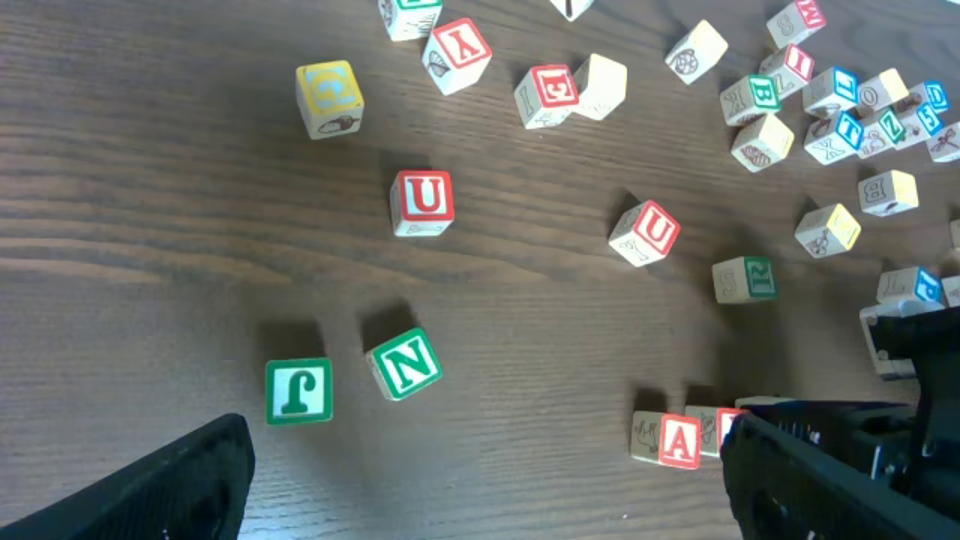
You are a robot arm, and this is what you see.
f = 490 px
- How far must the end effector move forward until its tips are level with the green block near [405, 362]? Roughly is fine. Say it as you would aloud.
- fourteen centimetres
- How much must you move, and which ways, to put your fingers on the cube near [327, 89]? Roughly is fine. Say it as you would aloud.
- nine centimetres to the left, then four centimetres up, then twenty-two centimetres forward
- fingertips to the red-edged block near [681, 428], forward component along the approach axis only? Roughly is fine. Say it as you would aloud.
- sixteen centimetres
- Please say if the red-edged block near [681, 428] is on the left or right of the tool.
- right
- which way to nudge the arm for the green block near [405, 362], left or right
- left
